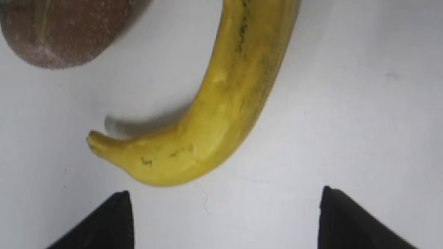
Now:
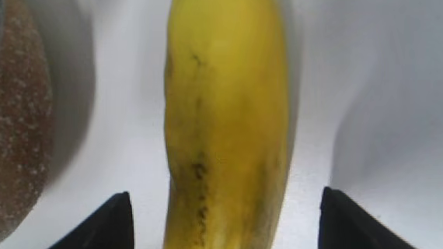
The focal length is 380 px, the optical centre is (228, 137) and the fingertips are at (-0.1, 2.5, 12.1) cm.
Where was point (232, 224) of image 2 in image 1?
[260, 38]
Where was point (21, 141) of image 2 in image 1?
out of view
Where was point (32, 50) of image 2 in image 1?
out of view
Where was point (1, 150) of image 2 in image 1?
out of view
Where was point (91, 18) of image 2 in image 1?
out of view
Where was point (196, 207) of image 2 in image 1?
[239, 25]
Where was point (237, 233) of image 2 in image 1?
[261, 44]
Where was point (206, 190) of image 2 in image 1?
[248, 14]
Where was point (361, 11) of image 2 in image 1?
out of view
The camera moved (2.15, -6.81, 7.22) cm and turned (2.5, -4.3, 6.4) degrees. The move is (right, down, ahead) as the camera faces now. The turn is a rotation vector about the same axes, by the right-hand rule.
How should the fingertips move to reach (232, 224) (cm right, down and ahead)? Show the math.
In image 1: (260, 38)
Lens distortion: small
Corrected for the turn = (260, 38) rotated by (-2.5, 4.3, -6.4) degrees = (278, 50)
Shift in y = 50 - 224 = -174 px
Pixels from centre = 50 - 137 = -87 px
Depth = (focal length * move down - pixels from centre * move ahead) / shift = (380 * (-6.81) - (-87) * 7.22) / (-174) = (-2587.8 - (-628.14)) / (-174) = -1959.66 / (-174) = 11.3 cm
Right of the camera = (x - centre x) * depth / focal length = (232 - 228) * 11.3 / 380 = 0.1 cm
Down from the camera = (y - centre y) * depth / focal length = (224 - 137) * 11.3 / 380 = 2.6 cm
Offset = (right, down, depth) - fingertips = (0.1, 2.6, 11.3) - (-0.1, 2.5, 12.1) = (0.2, 0.1, -0.8) cm
Would closing now pinch that exact spot? yes
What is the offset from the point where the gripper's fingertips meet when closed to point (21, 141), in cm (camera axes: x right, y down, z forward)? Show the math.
In image 1: out of view, so can't triangulate
Estimated depth ≈ 12.6 cm
Right of the camera = (x - centre x) * depth / focal length = (21 - 228) * 12.6 / 380 = -6.9 cm
Down from the camera = (y - centre y) * depth / focal length = (141 - 137) * 12.6 / 380 = 0.1 cm
Offset = (right, down, depth) - fingertips = (-6.9, 0.1, 12.6) - (-0.1, 2.5, 12.1) = (-6.8, -2.4, 0.5) cm
Would closing now pinch that exact spot? no
